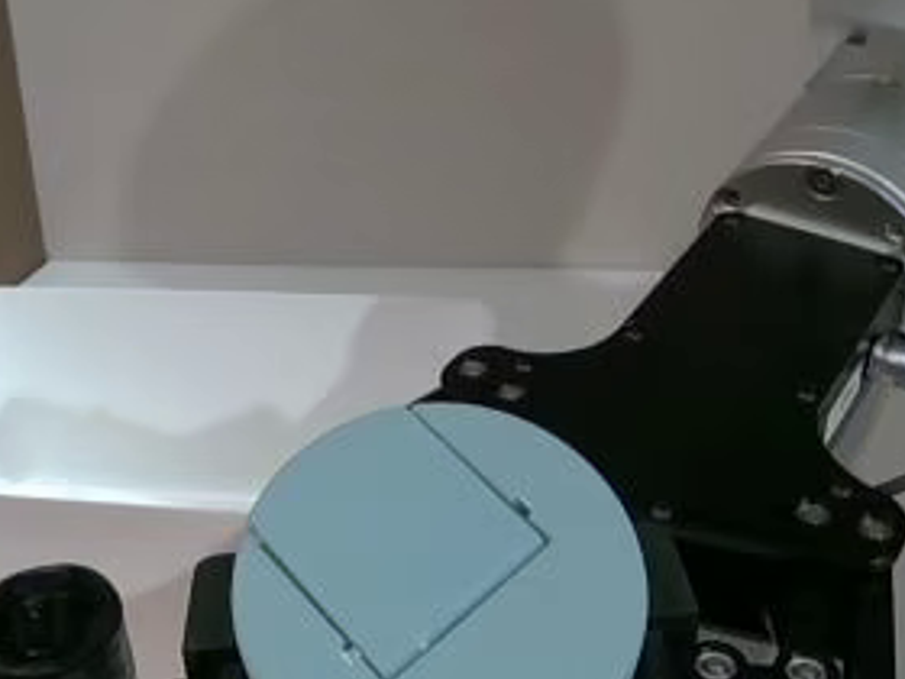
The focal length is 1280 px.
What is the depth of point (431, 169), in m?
0.949
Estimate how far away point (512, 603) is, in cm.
15.4
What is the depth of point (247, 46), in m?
0.948
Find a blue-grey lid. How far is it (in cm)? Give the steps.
Pixel: (437, 570)
Endpoints: (237, 628), (641, 628)
Apparent size = 641 - 237 = 404 px
Real size: about 4.9 cm
Distance from the camera = focal length * real size / apparent size = 1280 * 4.9 / 404 = 15.5 cm
